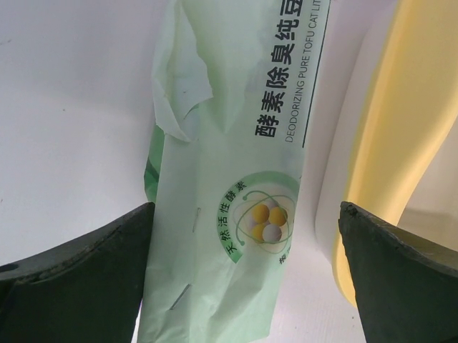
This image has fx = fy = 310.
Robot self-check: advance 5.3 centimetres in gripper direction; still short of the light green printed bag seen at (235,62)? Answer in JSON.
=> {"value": false}
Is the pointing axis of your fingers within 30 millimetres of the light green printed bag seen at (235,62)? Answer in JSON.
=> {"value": false}
